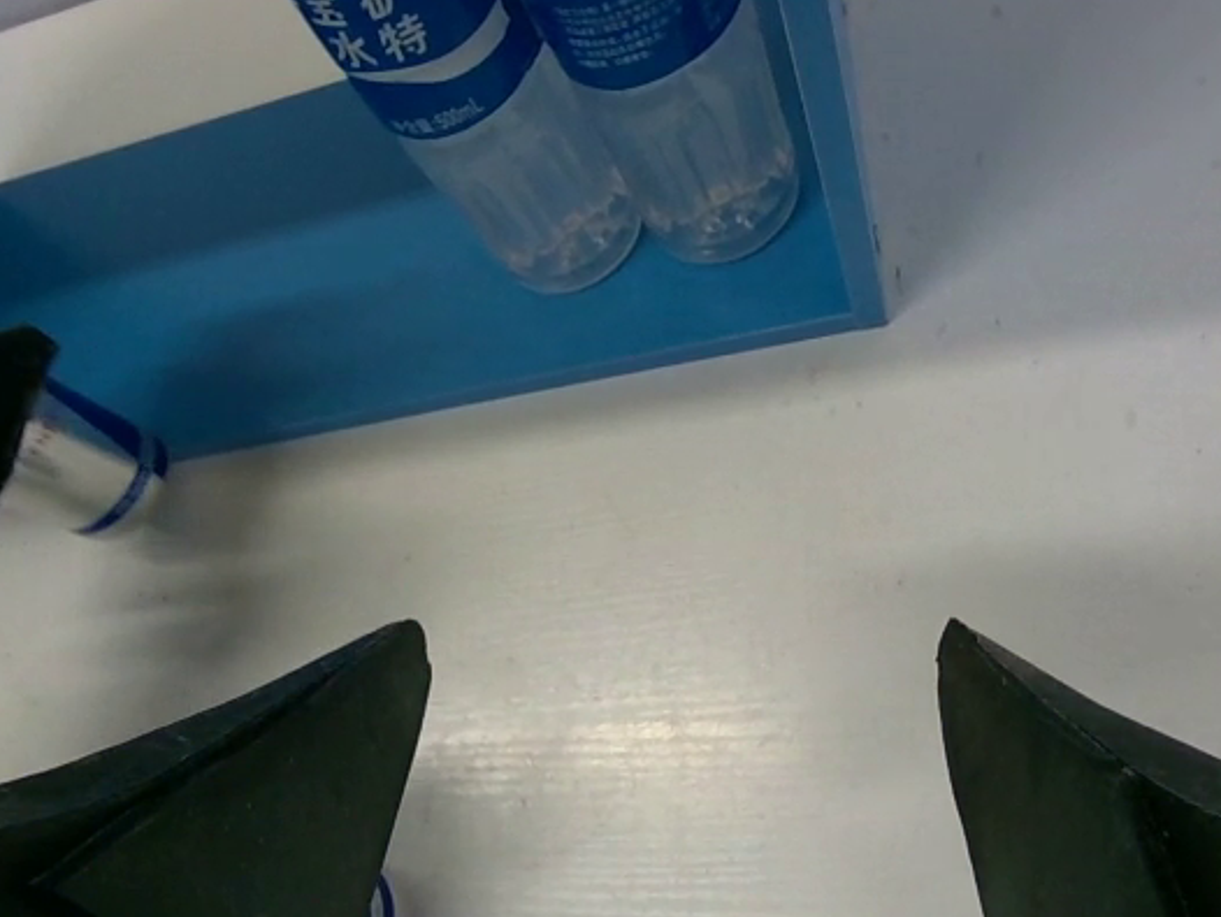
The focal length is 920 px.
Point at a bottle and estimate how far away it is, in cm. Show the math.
Position in the image: (669, 63)
Edge pixels: (603, 136), (764, 48)
Size in pixels = sqrt((764 - 603)^2 + (136 - 48)^2) = 183 px
Actual size ≈ 5.9 cm
Distance from the camera = focal length * actual size / size in pixels = 920 * 5.9 / 183 = 29.7 cm
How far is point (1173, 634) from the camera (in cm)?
28.6
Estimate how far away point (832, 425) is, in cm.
34.1
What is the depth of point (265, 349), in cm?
42.2
